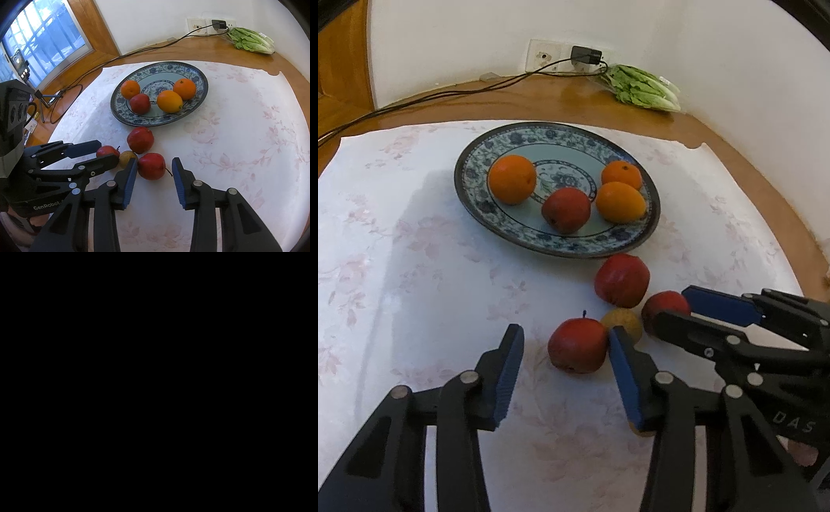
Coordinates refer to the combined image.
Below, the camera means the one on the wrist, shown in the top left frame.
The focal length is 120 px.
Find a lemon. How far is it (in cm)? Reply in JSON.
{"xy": [170, 101], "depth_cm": 15.2}
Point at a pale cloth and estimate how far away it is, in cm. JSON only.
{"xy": [242, 145], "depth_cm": 12.1}
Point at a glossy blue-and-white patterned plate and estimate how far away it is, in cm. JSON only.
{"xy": [201, 77], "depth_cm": 18.3}
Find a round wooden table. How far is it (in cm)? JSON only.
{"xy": [194, 48], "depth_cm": 31.7}
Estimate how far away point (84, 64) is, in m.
0.428
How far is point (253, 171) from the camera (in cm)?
9.9
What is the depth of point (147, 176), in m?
0.115
